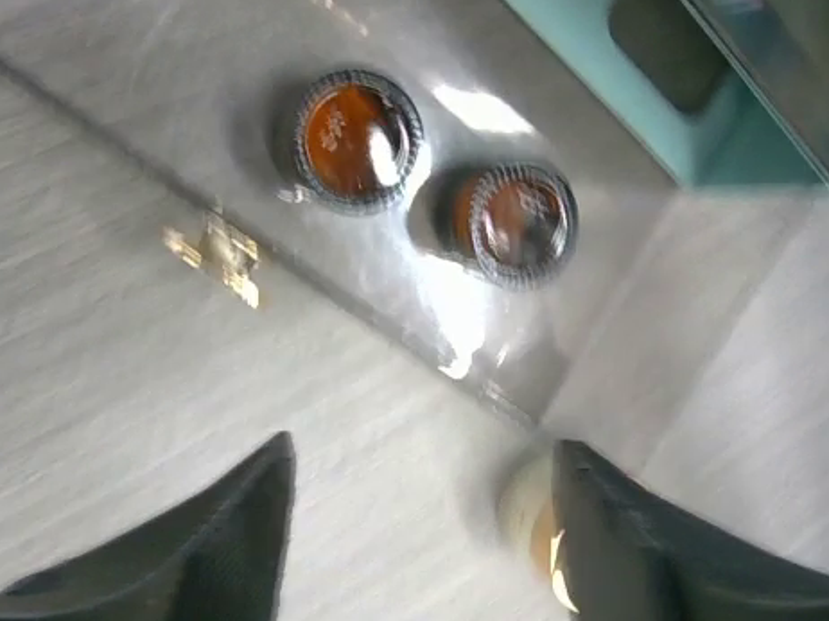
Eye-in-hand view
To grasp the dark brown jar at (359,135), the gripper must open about 41 mm.
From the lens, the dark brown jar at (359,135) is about 229 mm away.
